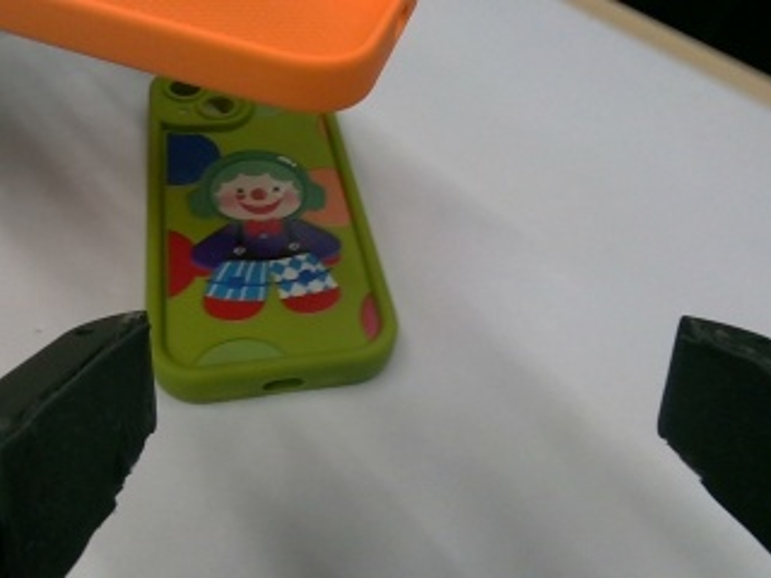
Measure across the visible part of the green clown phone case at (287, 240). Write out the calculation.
Real size ~ 7.3 cm
Edges: (150, 240), (372, 240)
Apparent size = 372 - 150 = 222 px
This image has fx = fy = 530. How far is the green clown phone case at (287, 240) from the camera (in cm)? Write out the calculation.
Distance = focal length * real size / apparent size = 530 * 7.3 / 222 = 17.4 cm
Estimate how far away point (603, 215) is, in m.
0.224
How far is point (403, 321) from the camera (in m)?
0.179
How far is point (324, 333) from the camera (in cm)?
15.9
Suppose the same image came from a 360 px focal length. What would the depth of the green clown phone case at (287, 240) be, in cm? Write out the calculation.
Distance = focal length * real size / apparent size = 360 * 7.3 / 222 = 11.8 cm
